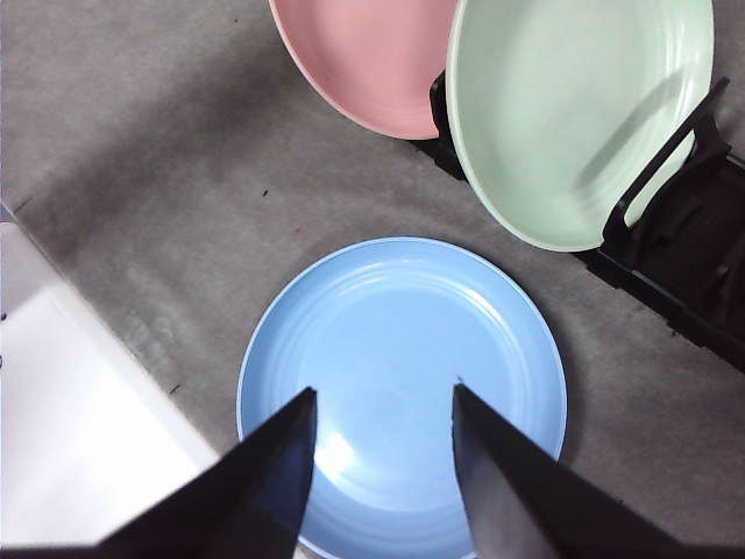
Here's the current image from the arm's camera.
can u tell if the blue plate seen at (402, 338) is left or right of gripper right
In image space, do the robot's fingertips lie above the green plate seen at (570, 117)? no
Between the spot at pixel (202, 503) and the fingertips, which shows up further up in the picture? the fingertips
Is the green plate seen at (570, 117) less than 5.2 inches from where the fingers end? no
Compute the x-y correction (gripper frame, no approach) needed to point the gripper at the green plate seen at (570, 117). 4.6 inches right / 1.9 inches up
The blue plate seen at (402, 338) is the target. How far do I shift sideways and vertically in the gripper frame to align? 0.5 inches right / 3.6 inches down
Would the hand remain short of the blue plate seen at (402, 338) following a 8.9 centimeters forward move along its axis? yes
